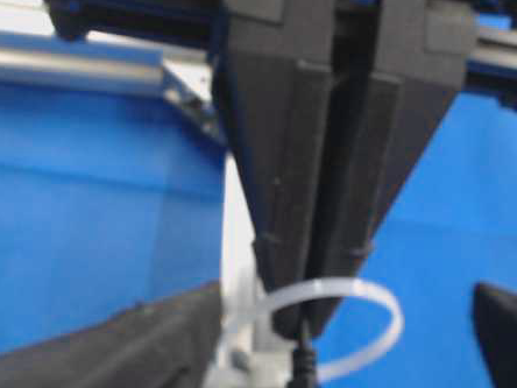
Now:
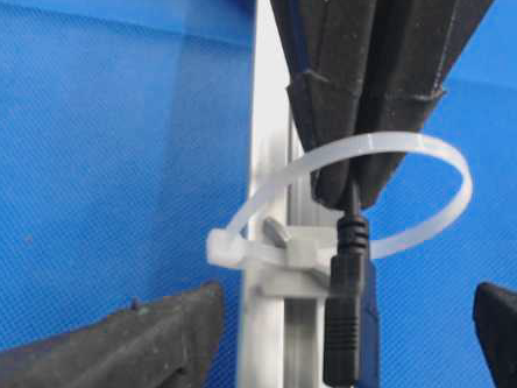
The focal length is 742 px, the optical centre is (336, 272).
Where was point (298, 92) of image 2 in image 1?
[259, 249]
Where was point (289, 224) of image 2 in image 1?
[254, 349]
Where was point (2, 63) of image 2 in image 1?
[6, 215]
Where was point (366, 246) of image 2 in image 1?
[314, 371]
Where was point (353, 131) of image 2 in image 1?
[302, 278]
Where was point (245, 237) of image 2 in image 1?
[216, 364]
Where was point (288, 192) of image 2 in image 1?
[253, 324]
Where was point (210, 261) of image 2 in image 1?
hidden
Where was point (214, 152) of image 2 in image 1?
[190, 288]
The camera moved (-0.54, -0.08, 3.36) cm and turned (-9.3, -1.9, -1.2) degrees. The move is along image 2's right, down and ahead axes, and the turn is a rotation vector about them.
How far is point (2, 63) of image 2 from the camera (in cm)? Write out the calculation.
Match in image 1: (6, 215)
Lens distortion: small
Without the rotation = (6, 215) rotated by (9.3, 1.9, 1.2) degrees = (29, 86)
Shift in x = 29 − 2 = 27 px
Pixels from centre = 29 − 336 = -307 px
Depth = (focal length × move right − pixels from centre × move ahead) / shift = (742 × (-0.54) − (-307) × 3.36) / 27 = (-400.68 − (-1031.52)) / 27 = 630.84 / 27 = 23.4 cm
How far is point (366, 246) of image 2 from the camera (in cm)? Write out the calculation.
Match in image 1: (314, 371)
Lens distortion: small
Without the rotation = (314, 371) rotated by (9.3, 1.9, 1.2) degrees = (338, 250)
Shift in x = 338 − 366 = -28 px
Pixels from centre = 338 − 336 = 2 px
Depth = (focal length × move right − pixels from centre × move ahead) / shift = (742 × (-0.54) − 2 × 3.36) / (-28) = (-400.68 − 6.72) / (-28) = -407.4 / (-28) = 14.5 cm
